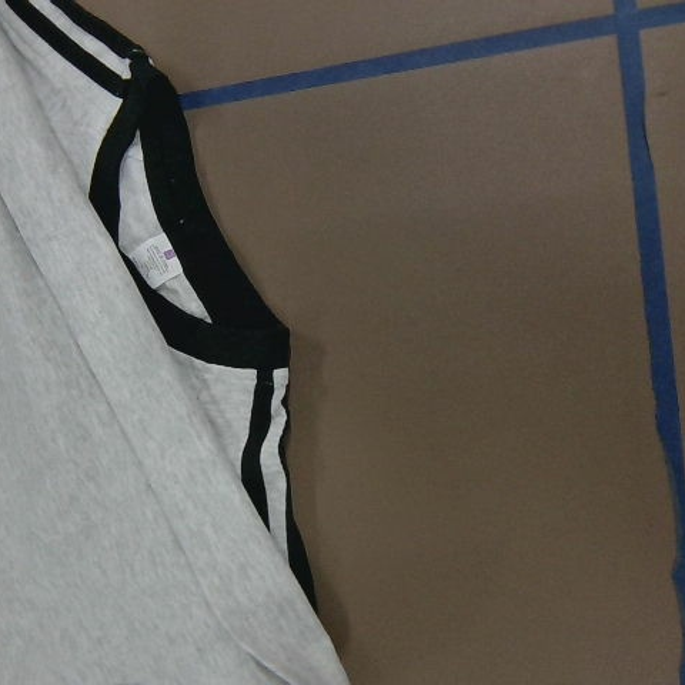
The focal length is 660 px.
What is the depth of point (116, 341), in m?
0.357
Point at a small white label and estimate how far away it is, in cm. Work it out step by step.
Location: (156, 260)
Edges: (138, 271), (173, 251)
Size in pixels = √((173 - 138)² + (271 - 251)²) = 40 px
Actual size ≈ 2.3 cm
Depth = focal length × actual size / size in pixels = 660 × 2.3 / 40 = 37.9 cm
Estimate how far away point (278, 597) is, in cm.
33.0
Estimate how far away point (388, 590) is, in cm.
31.9
